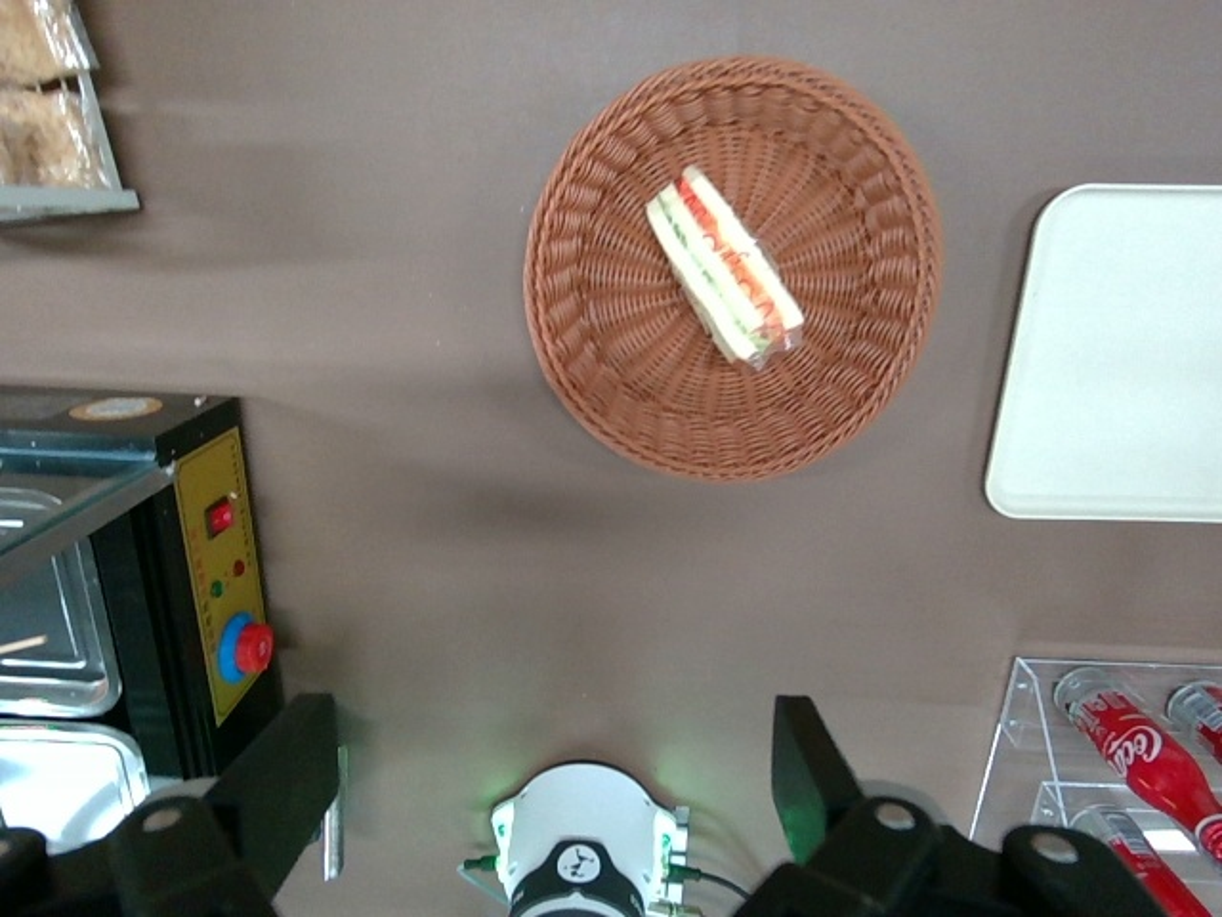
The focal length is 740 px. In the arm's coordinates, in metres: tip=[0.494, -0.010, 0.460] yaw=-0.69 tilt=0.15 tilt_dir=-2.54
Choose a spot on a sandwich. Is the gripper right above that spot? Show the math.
Sandwich: pixel (724, 268)
Where the gripper would land: (620, 360)
Offset right in the picture ≈ 0.070 m
Offset up in the picture ≈ 0.075 m
Picture right, in the arm's axes = (cos(yaw), sin(yaw)) = (cos(-0.69), sin(-0.69)) = (0.771, -0.637)
Picture up, in the arm's axes = (-sin(yaw), cos(yaw)) = (0.637, 0.771)
Move = offset right × picture right + offset up × picture up = 0.070 × (0.771, -0.637) + 0.075 × (0.637, 0.771) = (0.102, 0.013) m
Goal = tip + move = (0.494, -0.010) + (0.102, 0.013) = (0.596, 0.003) m
Distance to move = √(0.102² + 0.013²) = 0.103 m
Lined up (within 0.02 m)? 0.103 ≥ 0.02, so no
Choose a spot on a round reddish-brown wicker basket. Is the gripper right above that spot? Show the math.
Round reddish-brown wicker basket: pixel (594, 365)
Where the gripper would land: (620, 360)
Offset right in the picture ≈ -0.020 m
Offset up in the picture ≈ -0.002 m
Picture right, in the arm's axes = (cos(yaw), sin(yaw)) = (cos(-0.69), sin(-0.69)) = (0.771, -0.637)
Picture up, in the arm's axes = (-sin(yaw), cos(yaw)) = (0.637, 0.771)
Move = offset right × picture right + offset up × picture up = -0.020 × (0.771, -0.637) + (-0.002) × (0.637, 0.771) = (-0.017, 0.011) m
Goal = tip + move = (0.494, -0.010) + (-0.017, 0.011) = (0.477, 0.001) m
Distance to move = √((-0.017)² + 0.011²) = 0.02025 m
Lined up (within 0.02 m)? 0.02025 ≥ 0.02, so no
